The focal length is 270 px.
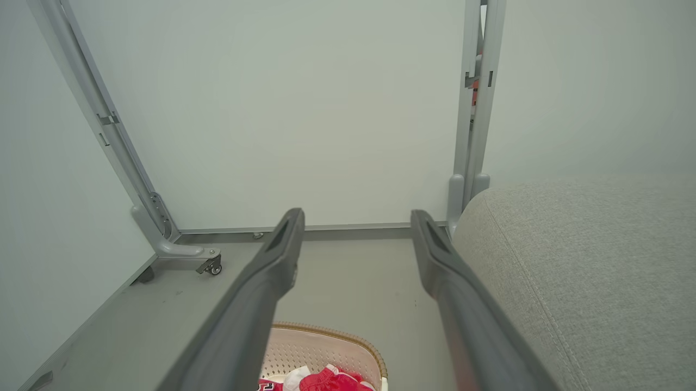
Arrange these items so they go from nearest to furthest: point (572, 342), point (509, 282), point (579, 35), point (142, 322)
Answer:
1. point (572, 342)
2. point (509, 282)
3. point (579, 35)
4. point (142, 322)

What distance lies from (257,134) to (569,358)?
750 millimetres

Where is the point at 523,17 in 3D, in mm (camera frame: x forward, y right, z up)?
(547, 376, 380)

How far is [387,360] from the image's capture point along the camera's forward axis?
1.790ft

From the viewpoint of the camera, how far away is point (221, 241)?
39.03 inches

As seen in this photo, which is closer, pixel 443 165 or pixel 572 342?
pixel 572 342

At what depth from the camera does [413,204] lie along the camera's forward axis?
0.79 meters

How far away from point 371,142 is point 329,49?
0.814 ft

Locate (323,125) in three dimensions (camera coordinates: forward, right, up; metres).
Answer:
(0.710, -0.062, 0.187)

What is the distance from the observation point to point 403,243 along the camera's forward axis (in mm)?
858

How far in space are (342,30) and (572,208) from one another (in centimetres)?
56.1

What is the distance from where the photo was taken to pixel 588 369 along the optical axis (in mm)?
208

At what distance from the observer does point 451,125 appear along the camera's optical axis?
0.67 metres

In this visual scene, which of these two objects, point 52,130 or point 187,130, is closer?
point 52,130

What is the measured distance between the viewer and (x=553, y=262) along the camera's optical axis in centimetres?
29.7

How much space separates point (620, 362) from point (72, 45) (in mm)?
1117

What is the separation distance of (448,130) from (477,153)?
0.10 m

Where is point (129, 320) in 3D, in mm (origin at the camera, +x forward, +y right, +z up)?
(722, -605, -349)

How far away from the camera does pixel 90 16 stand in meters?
0.63

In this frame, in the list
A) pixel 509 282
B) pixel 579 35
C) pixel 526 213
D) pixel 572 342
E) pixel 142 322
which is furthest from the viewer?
pixel 142 322

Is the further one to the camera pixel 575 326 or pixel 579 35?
pixel 579 35

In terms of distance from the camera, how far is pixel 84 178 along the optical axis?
629 millimetres

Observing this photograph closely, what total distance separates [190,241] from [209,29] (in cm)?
71.8
